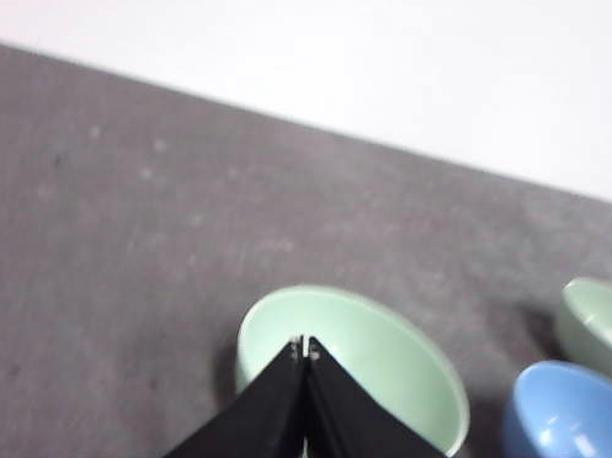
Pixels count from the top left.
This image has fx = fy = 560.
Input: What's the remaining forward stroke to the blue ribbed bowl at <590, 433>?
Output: 0.223 metres
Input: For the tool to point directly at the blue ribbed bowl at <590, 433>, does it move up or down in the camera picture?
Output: down
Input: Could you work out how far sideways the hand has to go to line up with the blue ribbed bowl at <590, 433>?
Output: 0.211 metres to the right
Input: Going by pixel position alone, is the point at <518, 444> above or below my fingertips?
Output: below
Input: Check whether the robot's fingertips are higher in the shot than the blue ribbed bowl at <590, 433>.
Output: yes
